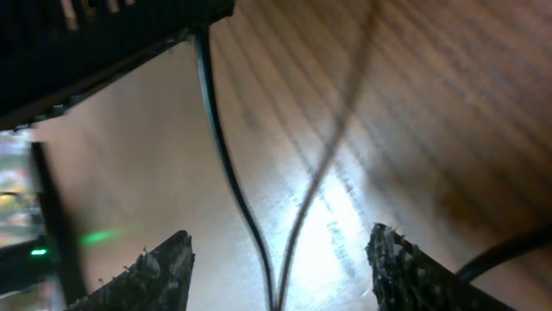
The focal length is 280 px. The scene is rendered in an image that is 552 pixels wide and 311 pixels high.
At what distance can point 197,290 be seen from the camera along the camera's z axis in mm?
211

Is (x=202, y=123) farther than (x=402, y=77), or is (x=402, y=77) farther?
(x=202, y=123)

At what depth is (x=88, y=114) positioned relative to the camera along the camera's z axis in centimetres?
33.3

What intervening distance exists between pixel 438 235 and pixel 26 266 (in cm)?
51.2

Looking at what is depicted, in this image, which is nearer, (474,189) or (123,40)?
(123,40)

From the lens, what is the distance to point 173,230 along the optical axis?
8.90 inches

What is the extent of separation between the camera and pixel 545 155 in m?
0.086

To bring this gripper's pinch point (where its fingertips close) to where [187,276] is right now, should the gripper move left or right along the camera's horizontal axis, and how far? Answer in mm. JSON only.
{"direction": "left", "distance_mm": 28}

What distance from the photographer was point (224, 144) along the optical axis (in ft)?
0.591

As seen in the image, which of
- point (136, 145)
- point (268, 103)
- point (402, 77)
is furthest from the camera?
point (136, 145)

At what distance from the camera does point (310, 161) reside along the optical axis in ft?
0.460

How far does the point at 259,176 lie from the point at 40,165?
1.585 ft

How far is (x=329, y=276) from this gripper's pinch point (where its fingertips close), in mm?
57

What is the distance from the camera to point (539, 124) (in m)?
0.086

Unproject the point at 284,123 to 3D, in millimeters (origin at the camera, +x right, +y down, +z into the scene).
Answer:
(6, -16, 149)

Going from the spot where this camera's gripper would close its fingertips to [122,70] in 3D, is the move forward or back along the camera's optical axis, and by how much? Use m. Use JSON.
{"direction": "back", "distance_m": 0.021}

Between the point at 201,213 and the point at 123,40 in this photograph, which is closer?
the point at 123,40

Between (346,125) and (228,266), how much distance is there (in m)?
0.123

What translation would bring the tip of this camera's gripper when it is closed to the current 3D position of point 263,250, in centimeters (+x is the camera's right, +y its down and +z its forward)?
(-0.6, 2.2, 6.9)

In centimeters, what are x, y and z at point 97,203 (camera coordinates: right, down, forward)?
(-20.9, 5.9, 33.1)

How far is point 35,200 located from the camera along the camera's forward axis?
42.8 cm

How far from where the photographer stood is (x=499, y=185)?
0.093m

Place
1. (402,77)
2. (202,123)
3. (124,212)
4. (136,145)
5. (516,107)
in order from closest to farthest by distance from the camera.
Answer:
(516,107), (402,77), (202,123), (136,145), (124,212)

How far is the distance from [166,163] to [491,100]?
0.209m

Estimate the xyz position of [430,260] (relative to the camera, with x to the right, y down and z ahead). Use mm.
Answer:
(39, 26, 69)

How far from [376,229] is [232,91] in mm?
119

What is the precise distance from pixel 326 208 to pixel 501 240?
6.7 centimetres
